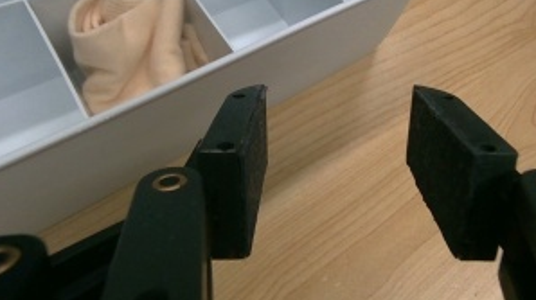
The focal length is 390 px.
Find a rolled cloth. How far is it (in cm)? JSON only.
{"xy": [135, 42], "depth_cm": 17.1}
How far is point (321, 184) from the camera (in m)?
0.20
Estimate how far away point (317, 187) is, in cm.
19.9
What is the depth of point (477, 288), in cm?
18.8
